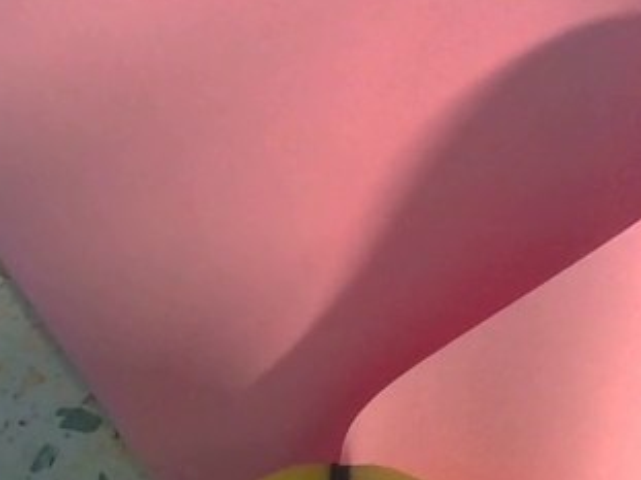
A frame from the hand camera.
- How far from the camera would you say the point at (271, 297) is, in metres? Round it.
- roughly 0.10 metres
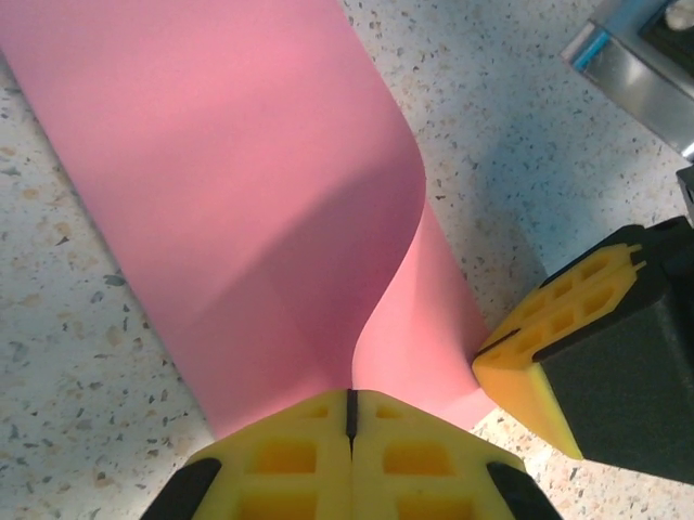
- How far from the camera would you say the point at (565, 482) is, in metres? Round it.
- roughly 0.17 metres
